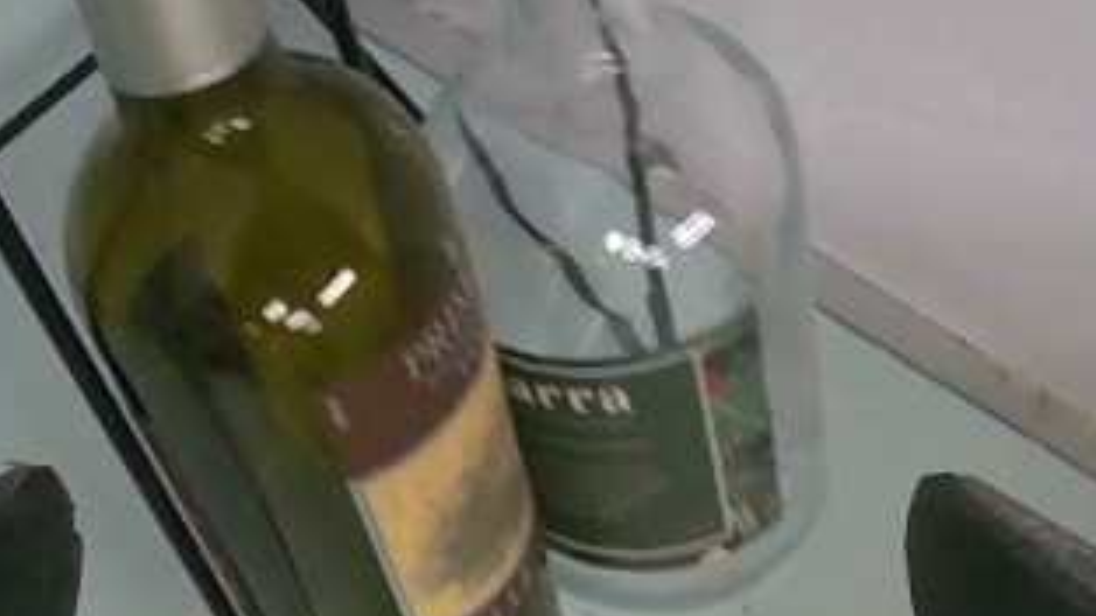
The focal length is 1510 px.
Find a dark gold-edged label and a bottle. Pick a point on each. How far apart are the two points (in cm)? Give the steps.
Dark gold-edged label: pixel (421, 411), depth ≈ 28.4 cm
Bottle: pixel (267, 264), depth ≈ 26.3 cm
Gap across the image ≈ 3.7 cm
Depth gap = 28.4 − 26.3 = 2.1 cm
Straight-line distance = √(gap across the image² + depth gap²) = √(3.7² + 2.1²) = 4.3 cm
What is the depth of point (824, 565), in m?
0.51
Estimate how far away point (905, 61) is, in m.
0.46
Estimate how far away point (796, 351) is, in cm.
36.6
